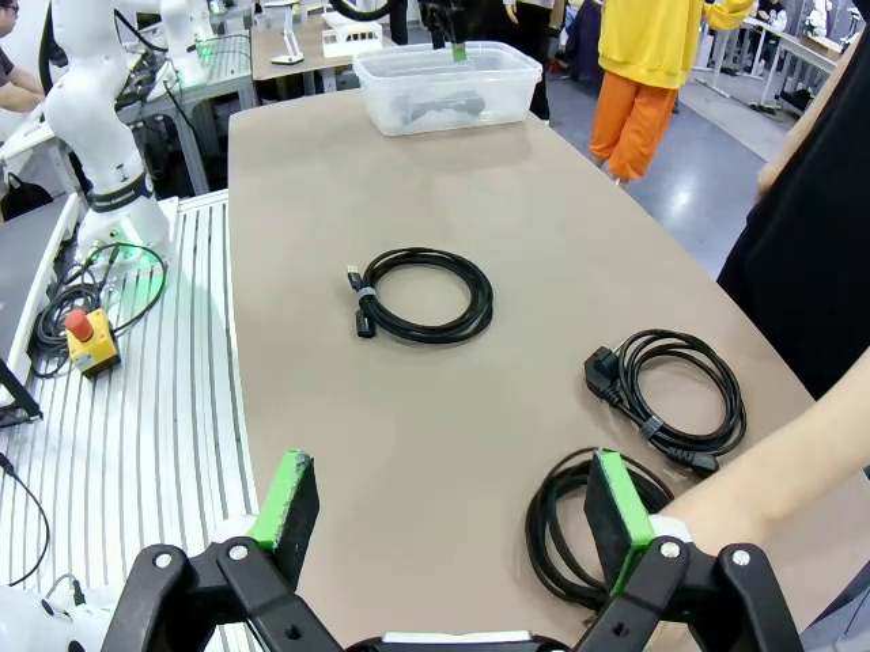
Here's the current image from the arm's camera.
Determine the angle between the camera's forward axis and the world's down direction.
43 degrees.
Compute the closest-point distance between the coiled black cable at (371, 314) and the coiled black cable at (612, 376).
112 millimetres.
